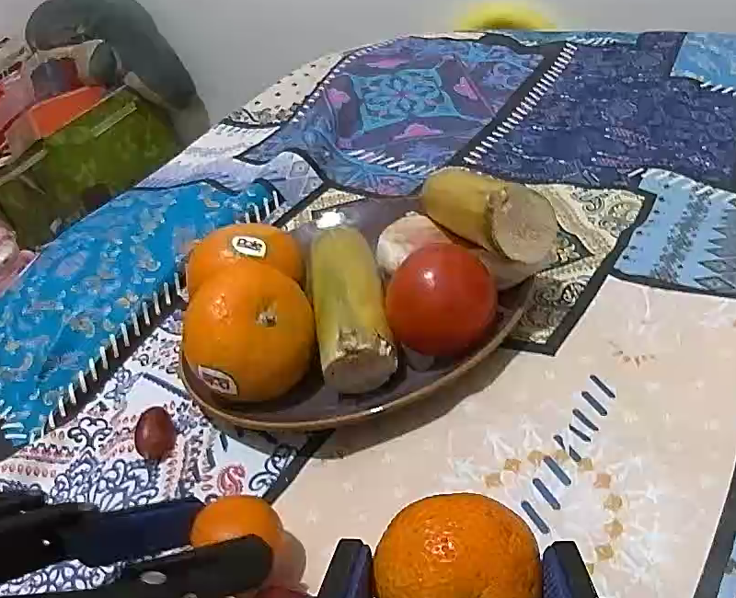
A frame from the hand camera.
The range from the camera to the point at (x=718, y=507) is 164 millimetres.
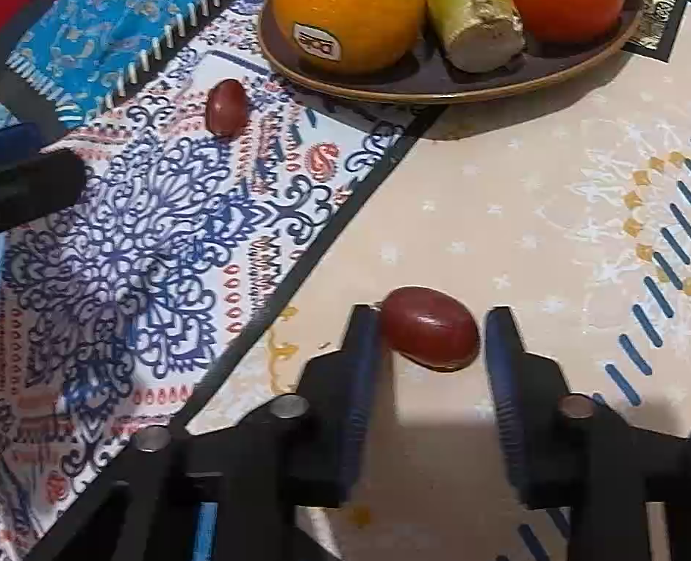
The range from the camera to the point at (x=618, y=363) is 109 millimetres.
